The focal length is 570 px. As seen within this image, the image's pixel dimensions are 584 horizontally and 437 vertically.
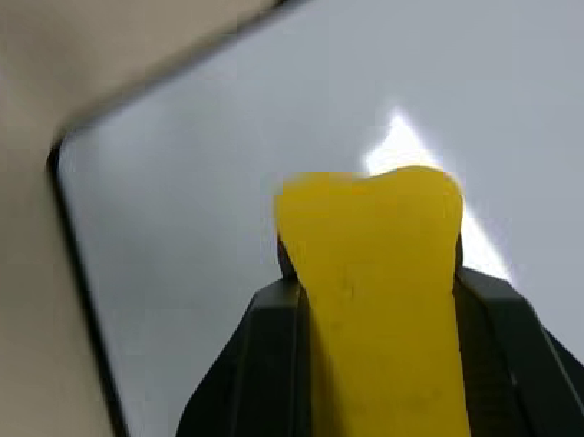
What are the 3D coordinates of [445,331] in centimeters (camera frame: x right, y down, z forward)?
(2.4, 1.8, 8.7)

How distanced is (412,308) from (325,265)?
16 mm

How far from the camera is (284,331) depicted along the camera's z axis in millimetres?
80

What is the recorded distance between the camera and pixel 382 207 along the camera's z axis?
0.098m

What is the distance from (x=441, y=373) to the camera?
0.084 m

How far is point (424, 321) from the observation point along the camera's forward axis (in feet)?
0.288

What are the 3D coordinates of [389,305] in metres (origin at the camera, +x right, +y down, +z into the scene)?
(0.016, 0.014, 0.089)

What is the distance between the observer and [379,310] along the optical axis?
0.292 ft

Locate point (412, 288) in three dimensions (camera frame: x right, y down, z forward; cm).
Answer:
(2.0, 1.1, 9.0)

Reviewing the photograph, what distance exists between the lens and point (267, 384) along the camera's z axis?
6.8 centimetres

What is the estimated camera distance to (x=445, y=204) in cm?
9.9

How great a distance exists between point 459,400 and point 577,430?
0.95 inches

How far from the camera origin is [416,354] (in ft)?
0.280

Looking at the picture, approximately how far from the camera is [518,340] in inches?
2.83
